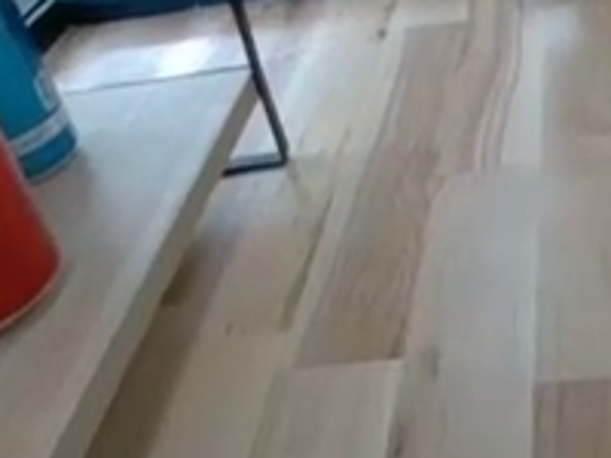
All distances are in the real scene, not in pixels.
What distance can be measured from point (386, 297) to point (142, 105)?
0.152 meters

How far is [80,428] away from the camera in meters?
0.276

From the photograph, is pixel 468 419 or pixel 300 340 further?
pixel 300 340

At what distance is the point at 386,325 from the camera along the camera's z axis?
0.343m

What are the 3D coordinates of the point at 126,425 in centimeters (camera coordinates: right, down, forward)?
(-5.8, 6.5, 33.5)

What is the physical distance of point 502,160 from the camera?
420 millimetres

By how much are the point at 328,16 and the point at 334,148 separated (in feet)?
0.566

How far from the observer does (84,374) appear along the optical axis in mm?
289

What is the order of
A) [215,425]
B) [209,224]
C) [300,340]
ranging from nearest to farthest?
[215,425], [300,340], [209,224]

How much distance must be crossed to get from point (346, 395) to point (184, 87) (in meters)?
0.186

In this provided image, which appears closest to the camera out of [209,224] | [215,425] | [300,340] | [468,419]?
[468,419]

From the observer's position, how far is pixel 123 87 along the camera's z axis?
471 mm

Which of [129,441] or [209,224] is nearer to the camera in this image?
[129,441]

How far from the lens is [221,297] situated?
0.387 metres

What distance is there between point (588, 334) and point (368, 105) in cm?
21.9

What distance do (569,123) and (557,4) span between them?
14.2cm

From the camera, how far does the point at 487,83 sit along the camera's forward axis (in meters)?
0.485

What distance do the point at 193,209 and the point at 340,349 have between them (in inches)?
2.96

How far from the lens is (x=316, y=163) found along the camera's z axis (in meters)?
0.462

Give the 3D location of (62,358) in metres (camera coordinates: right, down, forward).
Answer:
(-0.068, 0.038, 0.297)

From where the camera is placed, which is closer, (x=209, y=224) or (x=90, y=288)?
(x=90, y=288)

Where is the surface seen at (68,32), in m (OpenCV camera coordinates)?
(-0.150, -0.126, 0.710)

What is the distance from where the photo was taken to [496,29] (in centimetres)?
54.1
